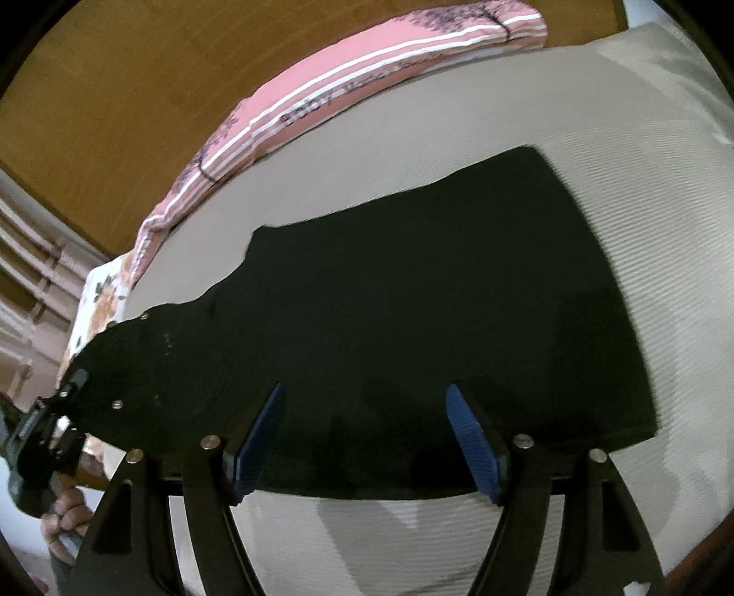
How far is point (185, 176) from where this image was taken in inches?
18.06

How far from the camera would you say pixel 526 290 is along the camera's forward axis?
0.141 metres

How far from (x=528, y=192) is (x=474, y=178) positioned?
0.149ft

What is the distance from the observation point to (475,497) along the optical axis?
112mm

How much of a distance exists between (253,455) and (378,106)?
42.3 centimetres

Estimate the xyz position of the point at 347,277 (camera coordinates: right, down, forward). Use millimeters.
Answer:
(-13, -25, 203)

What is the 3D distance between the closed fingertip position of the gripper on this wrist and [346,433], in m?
0.043

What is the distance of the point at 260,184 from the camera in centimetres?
37.9

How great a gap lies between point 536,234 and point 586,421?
0.114 metres

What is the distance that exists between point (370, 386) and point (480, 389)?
6.3cm

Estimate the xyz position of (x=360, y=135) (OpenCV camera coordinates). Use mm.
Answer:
(-5, -219, 305)

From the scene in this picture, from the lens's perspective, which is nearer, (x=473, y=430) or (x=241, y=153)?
(x=473, y=430)

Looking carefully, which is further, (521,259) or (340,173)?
(340,173)

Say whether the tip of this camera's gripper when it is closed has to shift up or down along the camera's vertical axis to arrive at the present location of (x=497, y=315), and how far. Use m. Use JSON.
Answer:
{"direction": "up", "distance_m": 0.034}

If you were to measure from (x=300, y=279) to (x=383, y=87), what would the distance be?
0.350m

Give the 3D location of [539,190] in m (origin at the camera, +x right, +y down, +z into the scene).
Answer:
(0.125, -0.086, 0.160)

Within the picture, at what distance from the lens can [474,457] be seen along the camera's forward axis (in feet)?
0.261

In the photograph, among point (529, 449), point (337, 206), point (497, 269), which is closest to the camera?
point (529, 449)

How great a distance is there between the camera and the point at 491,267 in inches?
6.18

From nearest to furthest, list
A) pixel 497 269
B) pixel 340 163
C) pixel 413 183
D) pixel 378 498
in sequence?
pixel 378 498 → pixel 497 269 → pixel 413 183 → pixel 340 163

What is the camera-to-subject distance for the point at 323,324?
7.76 inches

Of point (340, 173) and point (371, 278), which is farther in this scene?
point (340, 173)

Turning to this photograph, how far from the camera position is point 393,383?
0.511 feet

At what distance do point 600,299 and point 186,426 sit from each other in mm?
348

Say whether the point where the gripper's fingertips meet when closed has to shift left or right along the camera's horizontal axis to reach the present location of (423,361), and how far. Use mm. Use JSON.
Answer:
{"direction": "right", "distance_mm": 32}

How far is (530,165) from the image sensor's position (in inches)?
6.72

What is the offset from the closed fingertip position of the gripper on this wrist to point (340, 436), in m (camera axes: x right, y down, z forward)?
(-0.015, 0.037, 0.025)
